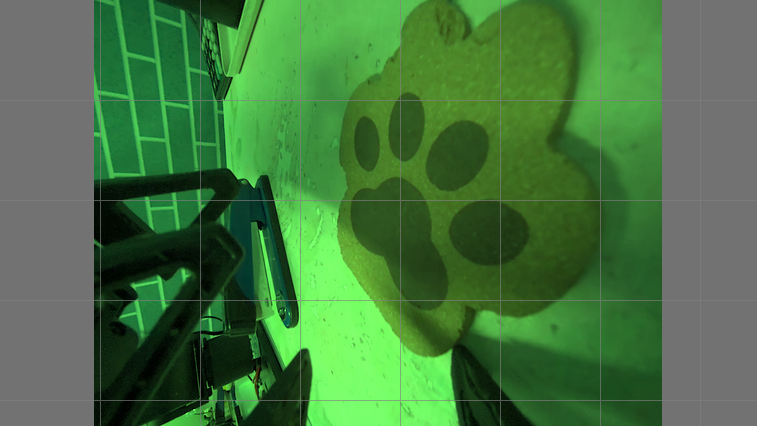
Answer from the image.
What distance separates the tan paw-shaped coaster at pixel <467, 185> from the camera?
3.2 inches
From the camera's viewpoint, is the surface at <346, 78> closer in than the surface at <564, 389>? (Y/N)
N
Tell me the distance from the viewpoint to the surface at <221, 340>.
12.2 inches
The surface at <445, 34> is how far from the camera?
3.4 inches
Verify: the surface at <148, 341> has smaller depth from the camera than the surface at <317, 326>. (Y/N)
Y
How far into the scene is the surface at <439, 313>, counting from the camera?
3.7 inches
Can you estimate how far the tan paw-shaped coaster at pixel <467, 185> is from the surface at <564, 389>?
2.5 inches
